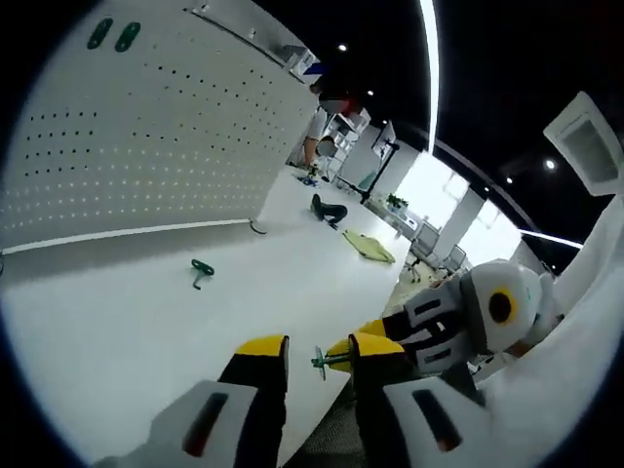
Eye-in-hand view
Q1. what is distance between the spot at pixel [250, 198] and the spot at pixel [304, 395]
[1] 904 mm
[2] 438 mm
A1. 2

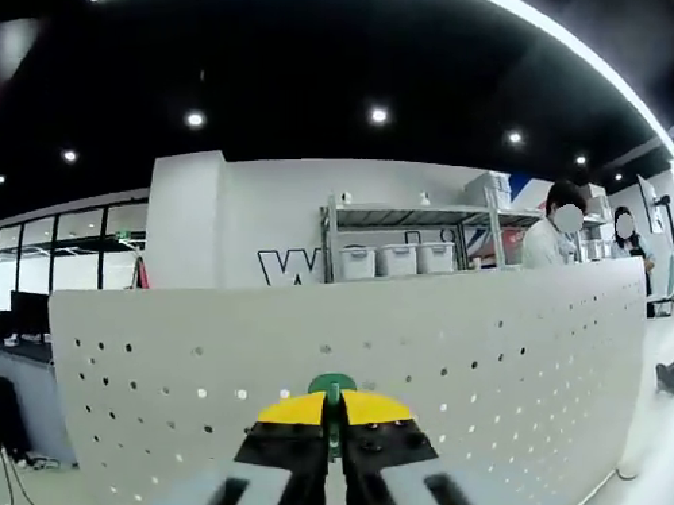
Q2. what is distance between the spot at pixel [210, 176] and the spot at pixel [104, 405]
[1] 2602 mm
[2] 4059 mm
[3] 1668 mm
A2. 1

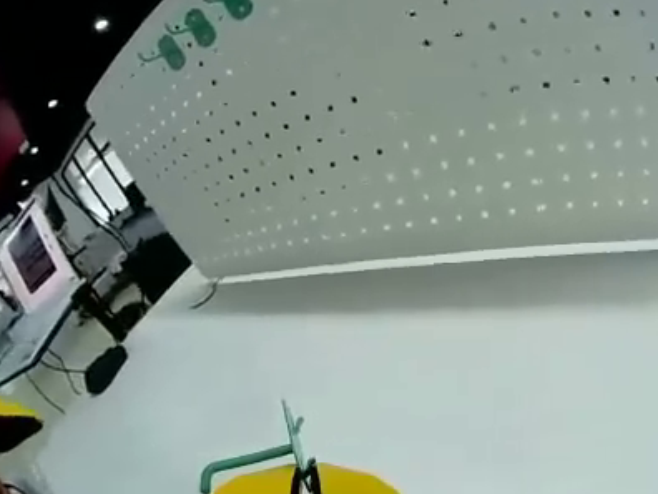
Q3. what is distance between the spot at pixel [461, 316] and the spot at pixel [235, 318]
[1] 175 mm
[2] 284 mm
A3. 2

